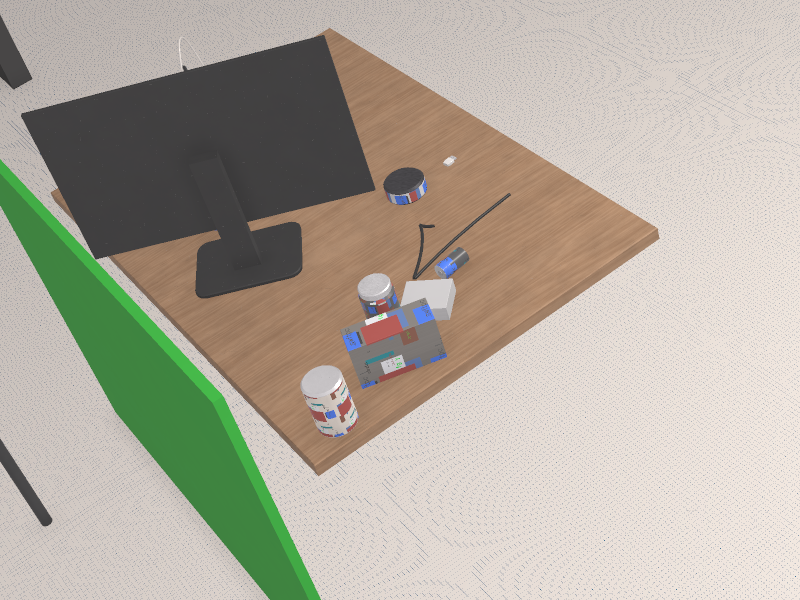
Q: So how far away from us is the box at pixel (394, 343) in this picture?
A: Its depth is about 2.51 metres.
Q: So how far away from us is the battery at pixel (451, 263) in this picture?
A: Its depth is about 2.70 metres.
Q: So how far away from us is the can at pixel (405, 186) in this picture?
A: Its depth is about 2.90 metres.
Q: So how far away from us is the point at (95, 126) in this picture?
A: Its depth is about 2.67 metres.
